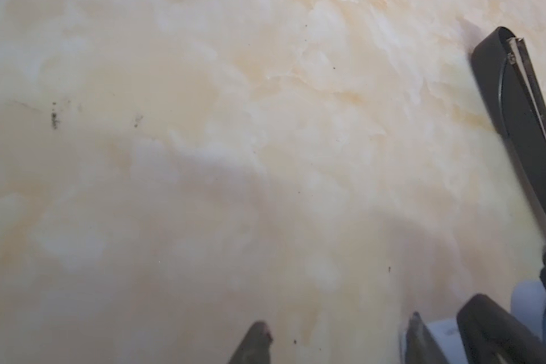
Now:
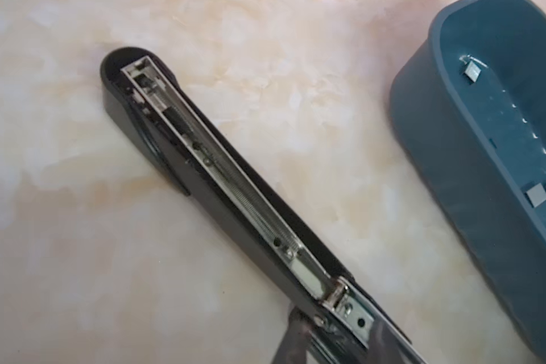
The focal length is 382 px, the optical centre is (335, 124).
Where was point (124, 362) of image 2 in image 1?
[463, 220]
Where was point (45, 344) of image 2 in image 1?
[430, 183]
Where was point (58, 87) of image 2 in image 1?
[440, 37]
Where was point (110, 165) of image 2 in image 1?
[461, 98]
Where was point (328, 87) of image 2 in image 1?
out of view
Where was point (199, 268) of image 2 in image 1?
[500, 190]
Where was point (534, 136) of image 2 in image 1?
out of view
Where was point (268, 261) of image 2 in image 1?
out of view
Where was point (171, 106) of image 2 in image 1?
[521, 75]
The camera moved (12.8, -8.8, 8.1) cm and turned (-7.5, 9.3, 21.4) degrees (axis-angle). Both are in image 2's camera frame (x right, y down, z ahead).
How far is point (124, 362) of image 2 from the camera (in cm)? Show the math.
Match in image 1: (463, 220)
Lens distortion: small, but non-square pixels can throw off triangulation
Depth ≈ 14.9 cm
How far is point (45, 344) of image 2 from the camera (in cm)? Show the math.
Match in image 1: (430, 183)
Lens distortion: small, but non-square pixels can throw off triangulation
Depth ≈ 14.0 cm
